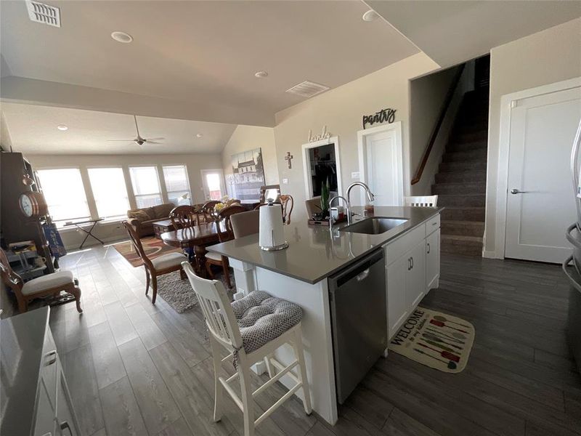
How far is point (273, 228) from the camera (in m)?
1.54
